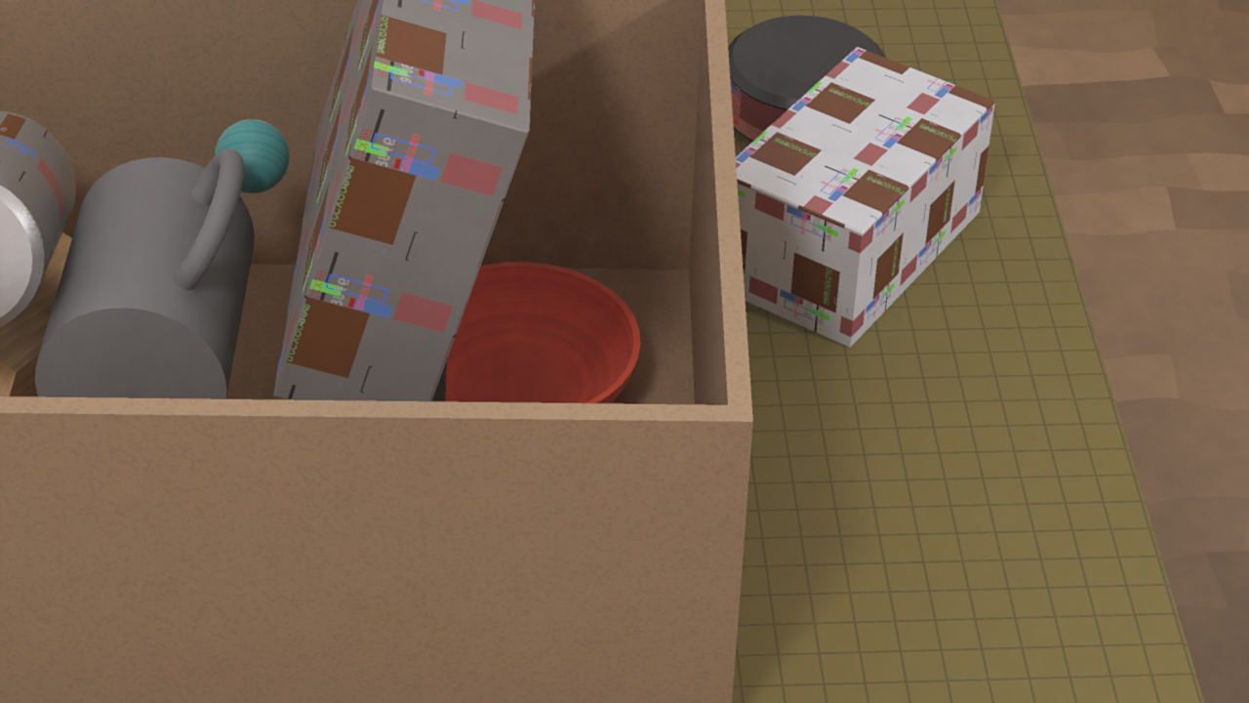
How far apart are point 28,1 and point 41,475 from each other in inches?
11.65

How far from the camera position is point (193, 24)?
3.901ft

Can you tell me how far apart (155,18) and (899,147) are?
351 mm

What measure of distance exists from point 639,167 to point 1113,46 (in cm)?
138.3

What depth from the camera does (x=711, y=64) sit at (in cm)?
112.5

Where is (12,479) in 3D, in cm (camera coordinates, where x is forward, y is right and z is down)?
(97.1, -22.5, 4.7)

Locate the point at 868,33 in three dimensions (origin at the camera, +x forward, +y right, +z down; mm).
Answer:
(1447, 134, -174)

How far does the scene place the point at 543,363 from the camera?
1.222m

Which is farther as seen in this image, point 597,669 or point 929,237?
point 929,237

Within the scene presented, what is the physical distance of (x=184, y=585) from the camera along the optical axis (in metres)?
1.008

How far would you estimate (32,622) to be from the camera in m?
1.021

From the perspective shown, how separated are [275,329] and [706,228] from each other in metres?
0.237

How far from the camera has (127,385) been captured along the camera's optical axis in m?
1.054

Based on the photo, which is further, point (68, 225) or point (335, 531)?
point (68, 225)

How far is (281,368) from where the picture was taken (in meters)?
1.028

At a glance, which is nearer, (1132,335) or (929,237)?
(929,237)

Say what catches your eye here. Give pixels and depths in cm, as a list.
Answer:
- mug (152, 284): 104.8 cm

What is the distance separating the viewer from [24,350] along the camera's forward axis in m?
1.112
